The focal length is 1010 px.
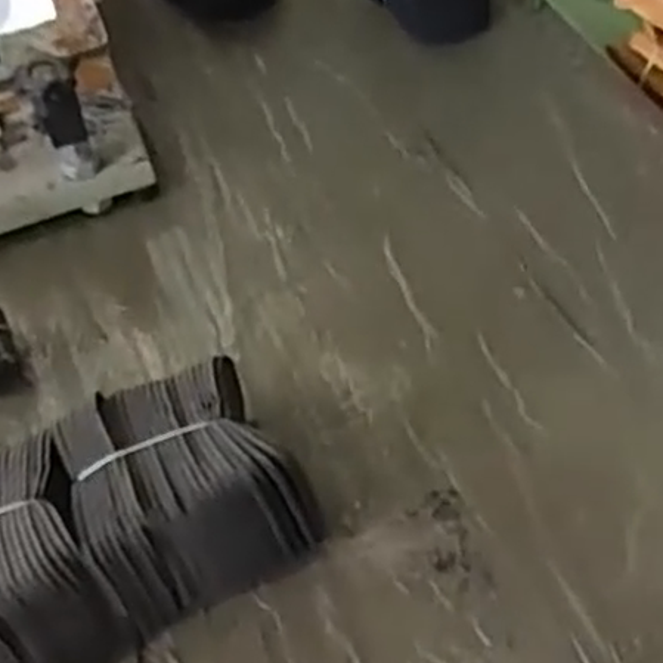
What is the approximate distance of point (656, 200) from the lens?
2.548 ft

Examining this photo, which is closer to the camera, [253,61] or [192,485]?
[192,485]

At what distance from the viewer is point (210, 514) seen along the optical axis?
0.578 m

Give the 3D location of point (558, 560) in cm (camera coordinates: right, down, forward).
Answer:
(14.1, 14.2, 61.6)

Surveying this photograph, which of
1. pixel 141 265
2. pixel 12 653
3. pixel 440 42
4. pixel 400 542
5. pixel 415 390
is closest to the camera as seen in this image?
pixel 12 653

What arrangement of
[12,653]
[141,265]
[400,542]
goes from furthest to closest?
1. [141,265]
2. [400,542]
3. [12,653]

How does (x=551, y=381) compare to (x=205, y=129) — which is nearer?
(x=551, y=381)

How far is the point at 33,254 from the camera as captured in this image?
0.844 metres

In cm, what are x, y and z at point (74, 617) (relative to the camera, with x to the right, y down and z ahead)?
(-14.4, 16.1, 57.3)

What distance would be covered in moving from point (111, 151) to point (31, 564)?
40.2 cm

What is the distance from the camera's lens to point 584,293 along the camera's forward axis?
739 mm

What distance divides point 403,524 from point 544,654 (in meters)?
0.120

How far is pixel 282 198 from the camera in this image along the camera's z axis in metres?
0.850

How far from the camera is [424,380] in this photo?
0.719 m

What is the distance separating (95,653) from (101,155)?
41.6cm

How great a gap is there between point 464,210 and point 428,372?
156 mm

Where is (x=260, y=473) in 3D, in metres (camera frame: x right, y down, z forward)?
(-0.040, 0.081, 0.578)

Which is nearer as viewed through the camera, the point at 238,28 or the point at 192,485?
the point at 192,485

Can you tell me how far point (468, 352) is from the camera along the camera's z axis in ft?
2.383

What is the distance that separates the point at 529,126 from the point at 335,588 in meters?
0.434

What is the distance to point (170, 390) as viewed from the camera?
25.56 inches

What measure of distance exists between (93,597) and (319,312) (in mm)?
287

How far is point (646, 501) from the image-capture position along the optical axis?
25.06 inches
